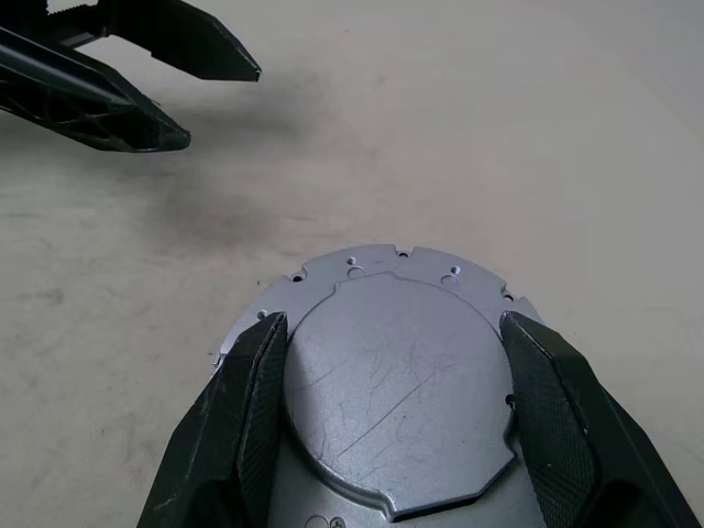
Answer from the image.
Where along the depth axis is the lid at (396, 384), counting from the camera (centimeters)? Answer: ~9.5 centimetres.
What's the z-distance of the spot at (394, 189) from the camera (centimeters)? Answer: ~18.1 centimetres.
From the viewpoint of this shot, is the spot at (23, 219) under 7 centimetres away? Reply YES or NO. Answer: NO.
